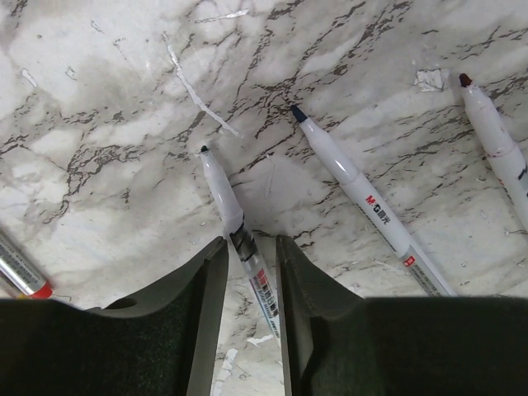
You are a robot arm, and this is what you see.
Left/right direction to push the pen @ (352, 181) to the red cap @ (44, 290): left.
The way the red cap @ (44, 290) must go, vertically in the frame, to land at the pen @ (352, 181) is up.
